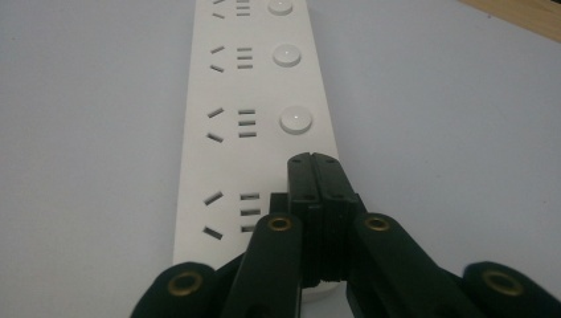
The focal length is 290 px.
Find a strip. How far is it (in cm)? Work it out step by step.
Position in the image: (258, 85)
Opposite edges: (184, 127), (334, 140)
Apparent size = √((334 − 184)² + (140 − 127)²) = 151 px
True size ≈ 6.7 cm
Distance from the camera = focal length × true size ÷ apparent size = 290 × 6.7 ÷ 151 = 12.9 cm
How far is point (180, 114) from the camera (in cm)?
16.9
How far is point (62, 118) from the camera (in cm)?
16.4
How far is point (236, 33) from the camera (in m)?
0.158
